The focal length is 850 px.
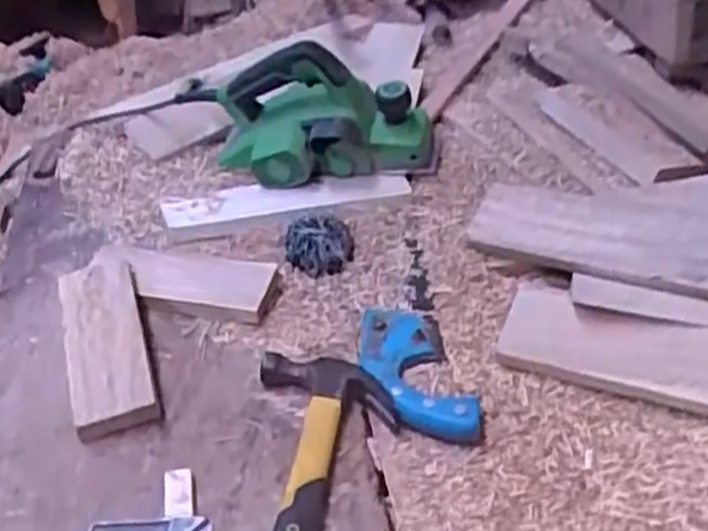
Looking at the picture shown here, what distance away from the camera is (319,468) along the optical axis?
0.679 m

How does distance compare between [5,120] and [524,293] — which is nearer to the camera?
[524,293]

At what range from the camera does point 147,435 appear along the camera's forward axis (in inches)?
28.17

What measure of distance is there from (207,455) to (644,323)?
38.9cm

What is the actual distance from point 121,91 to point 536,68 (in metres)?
0.560

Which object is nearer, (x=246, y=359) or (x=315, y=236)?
(x=246, y=359)

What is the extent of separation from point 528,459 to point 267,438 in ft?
0.708

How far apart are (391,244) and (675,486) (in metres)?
0.371

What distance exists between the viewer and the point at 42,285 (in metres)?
0.871

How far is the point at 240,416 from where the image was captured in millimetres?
727

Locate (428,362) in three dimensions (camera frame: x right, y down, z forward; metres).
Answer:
(0.069, 0.090, 0.786)

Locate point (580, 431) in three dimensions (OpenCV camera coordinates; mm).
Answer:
(190, 139, 725)

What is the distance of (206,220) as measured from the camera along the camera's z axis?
35.86 inches

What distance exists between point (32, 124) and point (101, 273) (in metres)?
0.502

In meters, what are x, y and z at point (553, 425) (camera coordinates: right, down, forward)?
(0.169, 0.136, 0.731)

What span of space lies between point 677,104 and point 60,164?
693 mm

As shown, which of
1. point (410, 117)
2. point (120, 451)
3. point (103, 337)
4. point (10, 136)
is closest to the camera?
point (120, 451)

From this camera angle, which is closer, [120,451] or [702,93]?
[120,451]

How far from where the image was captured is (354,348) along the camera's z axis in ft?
2.604

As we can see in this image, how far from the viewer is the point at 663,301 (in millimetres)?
727

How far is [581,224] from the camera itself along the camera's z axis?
798mm

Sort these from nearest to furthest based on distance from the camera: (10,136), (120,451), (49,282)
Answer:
1. (120,451)
2. (49,282)
3. (10,136)

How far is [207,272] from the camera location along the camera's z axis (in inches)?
33.21
